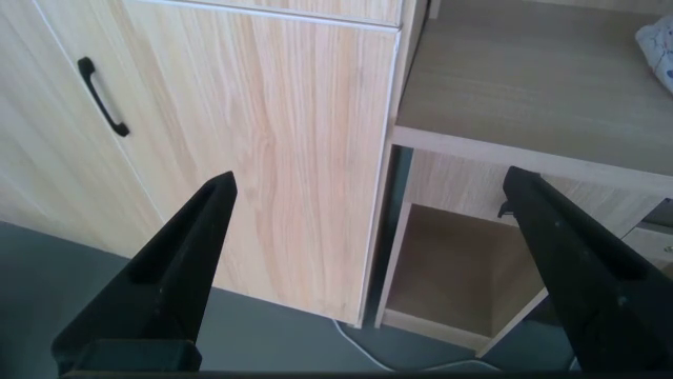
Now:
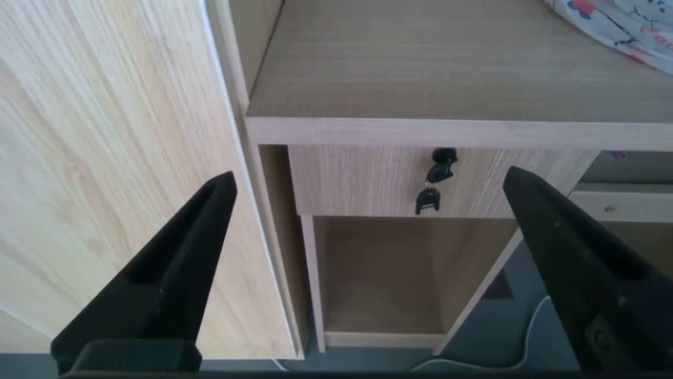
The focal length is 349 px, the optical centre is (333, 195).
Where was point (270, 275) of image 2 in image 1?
[365, 244]
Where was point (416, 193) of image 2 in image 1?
[501, 202]
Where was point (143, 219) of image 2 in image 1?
[292, 181]
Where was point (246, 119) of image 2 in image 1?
[394, 127]
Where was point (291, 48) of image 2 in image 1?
[427, 78]
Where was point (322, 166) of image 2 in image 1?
[433, 168]
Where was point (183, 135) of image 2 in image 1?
[347, 129]
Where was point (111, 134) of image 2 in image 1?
[301, 120]
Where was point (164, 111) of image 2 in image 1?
[342, 112]
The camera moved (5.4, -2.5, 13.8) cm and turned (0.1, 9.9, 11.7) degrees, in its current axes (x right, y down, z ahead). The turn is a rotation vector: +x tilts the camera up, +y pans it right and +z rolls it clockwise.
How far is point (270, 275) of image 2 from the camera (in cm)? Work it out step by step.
In image 1: (365, 244)
Lens distortion: small
Without the rotation = (365, 244) rotated by (-0.1, -9.9, -11.7) degrees = (314, 243)
Disparity in x = 314 − 270 = 44 px
Pixels from centre = 314 − 333 = -19 px
Depth = (focal length × move right − pixels from centre × move ahead) / disparity = (349 × 5.4 − (-19) × 13.8) / 44 = (1884.6 − (-262.2)) / 44 = 2146.8 / 44 = 48.8 cm
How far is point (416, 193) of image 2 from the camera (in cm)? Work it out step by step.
In image 1: (501, 202)
Lens distortion: small
Without the rotation = (501, 202) rotated by (-0.1, -9.9, -11.7) degrees = (430, 176)
Disparity in y = 176 − 193 = -17 px
Pixels from centre = 176 − 195 = -19 px
Depth = (focal length × move down − pixels from centre × move ahead) / disparity = (349 × (-2.5) − (-19) × 13.8) / (-17) = (-872.5 − (-262.2)) / (-17) = -610.3 / (-17) = 35.9 cm
